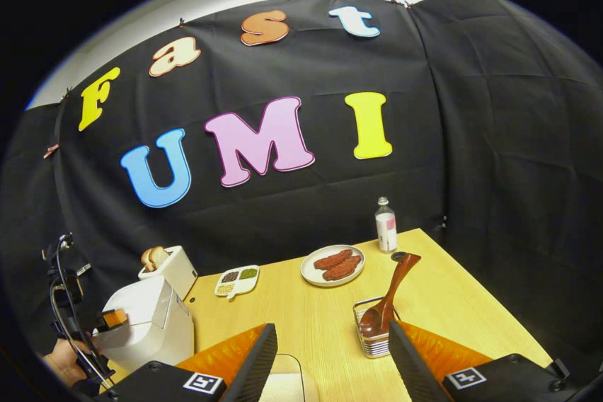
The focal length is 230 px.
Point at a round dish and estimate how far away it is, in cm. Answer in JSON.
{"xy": [311, 273], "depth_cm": 67.0}
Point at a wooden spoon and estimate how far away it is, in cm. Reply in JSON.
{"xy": [376, 318], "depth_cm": 36.9}
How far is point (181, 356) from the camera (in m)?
0.32
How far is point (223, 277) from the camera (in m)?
0.72
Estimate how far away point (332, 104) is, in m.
0.72
